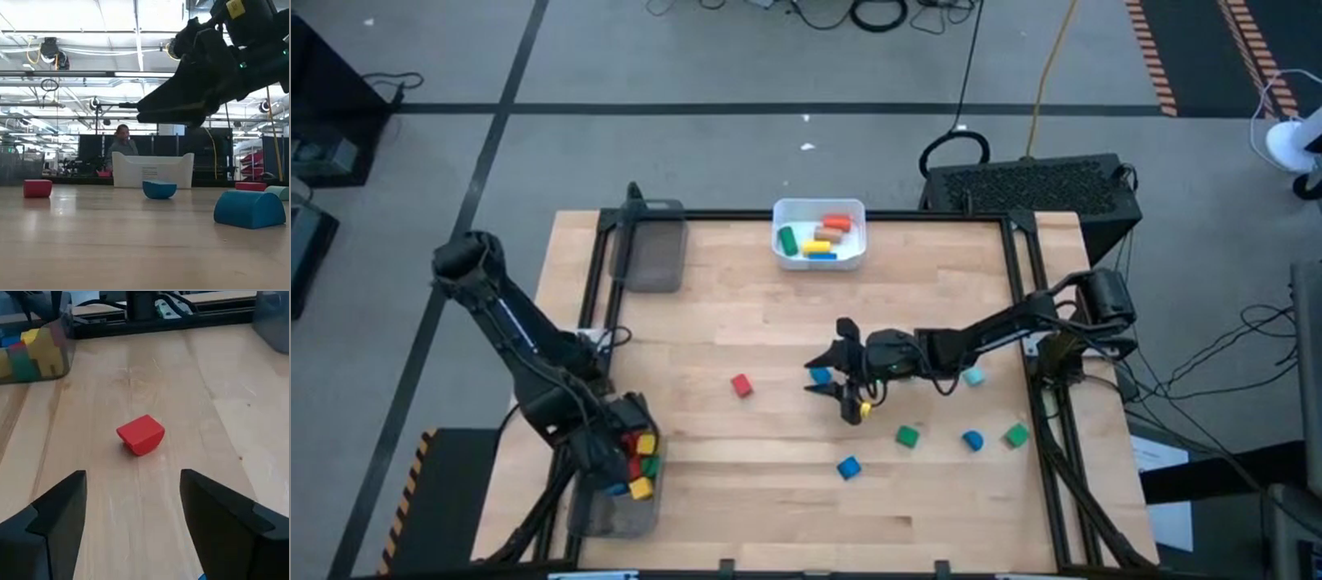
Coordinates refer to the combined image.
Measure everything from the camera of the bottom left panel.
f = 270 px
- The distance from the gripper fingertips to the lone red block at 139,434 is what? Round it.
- About 0.15 metres
